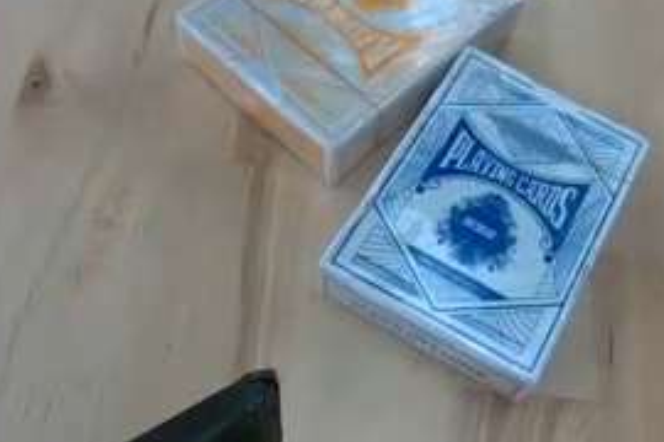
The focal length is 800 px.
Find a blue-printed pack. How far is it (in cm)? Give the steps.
Pixel: (468, 244)
Edges: (387, 167), (587, 272)
Apparent span = √((587 − 387)² + (272 − 167)²) = 226 px
Actual span ≈ 6.4 cm
Distance from the camera = focal length × actual span ÷ apparent span = 800 × 6.4 ÷ 226 = 22.7 cm
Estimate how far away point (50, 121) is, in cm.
23.4
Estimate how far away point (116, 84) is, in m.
0.243
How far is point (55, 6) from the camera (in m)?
0.252
